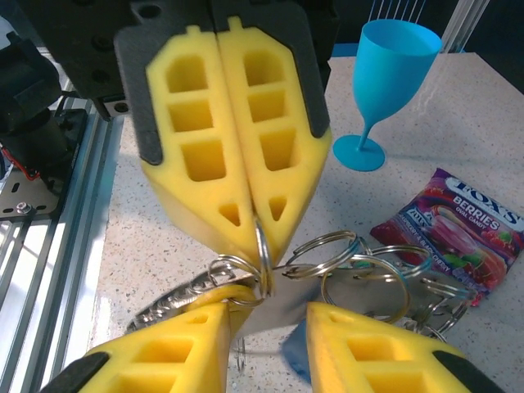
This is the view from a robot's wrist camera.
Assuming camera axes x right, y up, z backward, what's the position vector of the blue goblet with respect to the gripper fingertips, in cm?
16.1, 21.0, -26.8

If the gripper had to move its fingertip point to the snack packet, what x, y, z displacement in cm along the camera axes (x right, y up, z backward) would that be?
22.6, -0.6, -25.3

